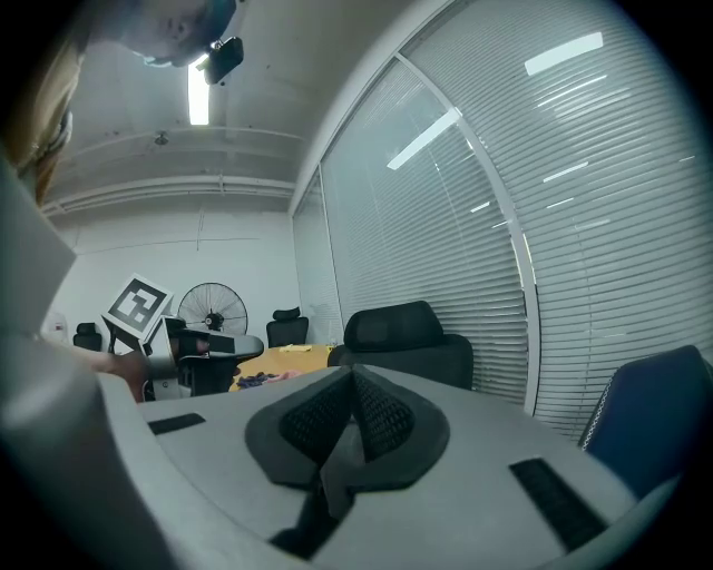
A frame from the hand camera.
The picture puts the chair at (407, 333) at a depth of 55.0 cm.
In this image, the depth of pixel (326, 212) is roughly 128.5 cm.
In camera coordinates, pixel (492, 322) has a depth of 43.1 cm.
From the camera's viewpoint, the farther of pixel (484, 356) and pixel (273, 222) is pixel (273, 222).
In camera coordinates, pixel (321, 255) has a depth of 142.4 cm.
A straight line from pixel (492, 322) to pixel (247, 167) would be 301.3 cm long.
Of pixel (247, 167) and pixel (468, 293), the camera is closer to pixel (468, 293).
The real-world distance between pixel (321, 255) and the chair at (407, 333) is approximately 107.0 cm.
